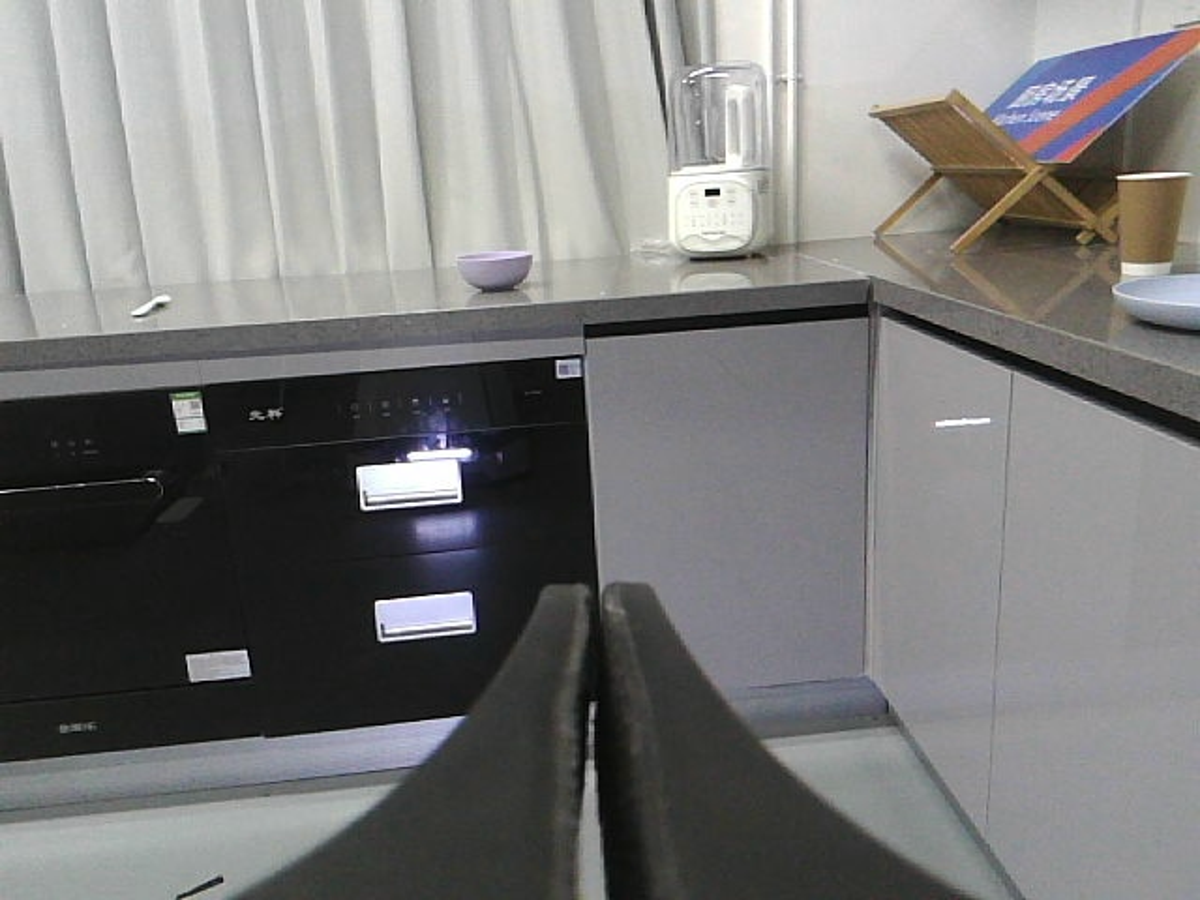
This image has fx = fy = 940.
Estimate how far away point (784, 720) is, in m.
1.70
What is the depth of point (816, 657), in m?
1.67
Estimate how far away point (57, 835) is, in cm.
156.5
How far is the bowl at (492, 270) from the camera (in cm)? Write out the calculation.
Actual size ≈ 11.2 cm
Edges: (460, 270), (527, 270)
Size in the image = 527 − 460 = 67 px
Depth = focal length × actual size ÷ size in the image = 940 × 11.2 ÷ 67 = 157.1 cm
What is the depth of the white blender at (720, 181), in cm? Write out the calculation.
Actual size ≈ 36.5 cm
Edges: (720, 62), (720, 255)
Size in the image = 255 − 62 = 193 px
Depth = focal length × actual size ÷ size in the image = 940 × 36.5 ÷ 193 = 177.8 cm
